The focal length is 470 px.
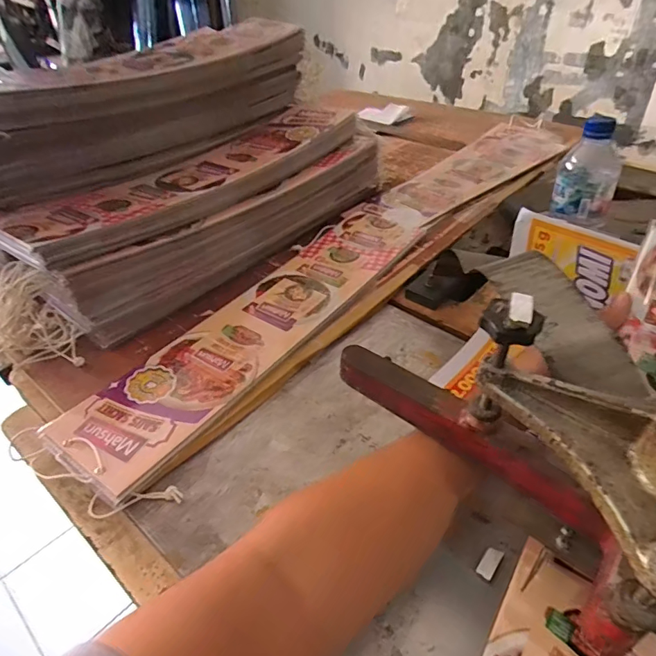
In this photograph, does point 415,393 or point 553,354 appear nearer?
point 553,354

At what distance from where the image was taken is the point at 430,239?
75.4 centimetres

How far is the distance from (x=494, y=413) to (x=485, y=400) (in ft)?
0.04

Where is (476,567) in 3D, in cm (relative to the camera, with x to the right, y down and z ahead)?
(12.0, 19.4, 38.2)

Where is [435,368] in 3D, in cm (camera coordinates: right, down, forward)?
(12.9, 4.9, 56.6)

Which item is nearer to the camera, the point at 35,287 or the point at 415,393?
the point at 415,393

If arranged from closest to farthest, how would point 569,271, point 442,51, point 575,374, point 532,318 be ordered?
1. point 532,318
2. point 575,374
3. point 569,271
4. point 442,51

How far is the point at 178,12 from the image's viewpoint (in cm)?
191.8

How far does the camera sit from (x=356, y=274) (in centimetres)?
67.3

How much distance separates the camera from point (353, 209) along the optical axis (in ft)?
2.69

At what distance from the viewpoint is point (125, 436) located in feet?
1.52

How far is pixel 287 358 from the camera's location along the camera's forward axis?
553 millimetres

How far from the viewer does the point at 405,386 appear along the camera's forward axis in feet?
1.27

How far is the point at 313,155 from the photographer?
2.484 ft

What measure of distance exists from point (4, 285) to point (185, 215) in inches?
8.77

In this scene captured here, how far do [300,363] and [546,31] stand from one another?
4.830 feet

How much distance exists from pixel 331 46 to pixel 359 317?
184.0cm

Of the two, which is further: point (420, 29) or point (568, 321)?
point (420, 29)

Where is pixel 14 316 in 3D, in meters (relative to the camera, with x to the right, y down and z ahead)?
(-0.366, -0.013, 0.552)

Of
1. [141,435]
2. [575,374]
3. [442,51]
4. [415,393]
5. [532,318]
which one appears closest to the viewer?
[532,318]

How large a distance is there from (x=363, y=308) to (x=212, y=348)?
202 millimetres

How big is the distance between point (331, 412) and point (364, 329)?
136 millimetres

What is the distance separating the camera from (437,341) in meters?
0.60
